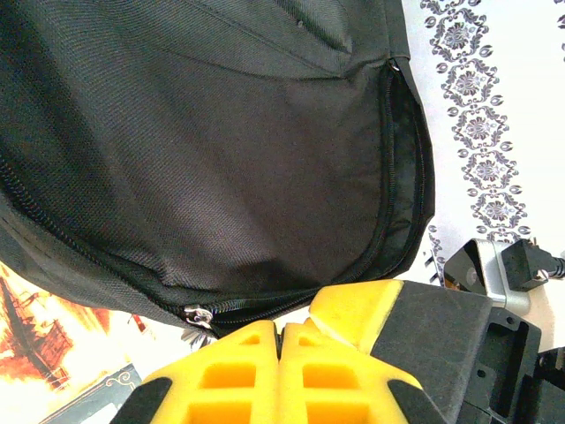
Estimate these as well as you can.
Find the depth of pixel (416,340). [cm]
About 12.5 cm
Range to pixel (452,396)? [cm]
About 11.4 cm
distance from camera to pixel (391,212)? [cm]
About 29.6 cm
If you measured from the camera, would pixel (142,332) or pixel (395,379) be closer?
Pixel (395,379)
